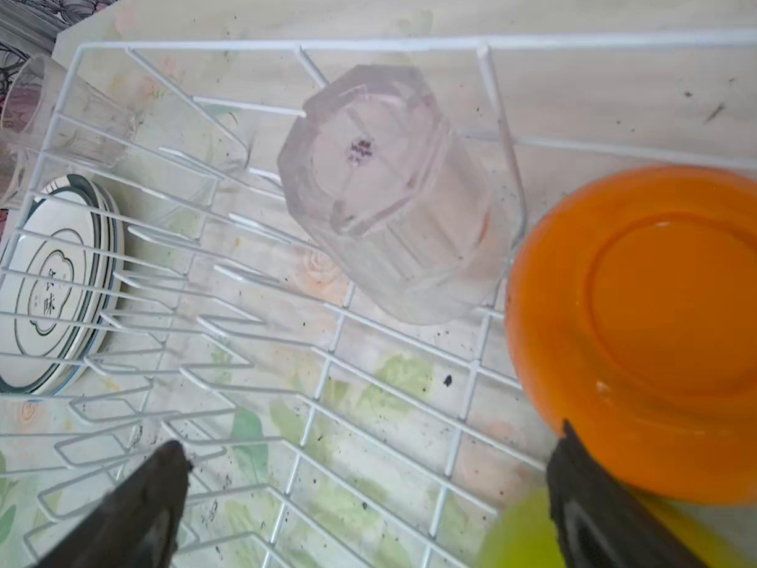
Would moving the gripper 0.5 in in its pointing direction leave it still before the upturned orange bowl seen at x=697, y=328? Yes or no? Yes.
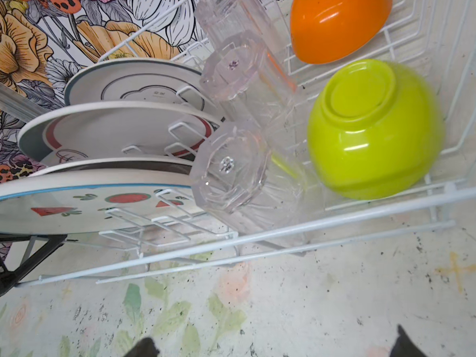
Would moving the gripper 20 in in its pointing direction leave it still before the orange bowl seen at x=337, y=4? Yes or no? No.
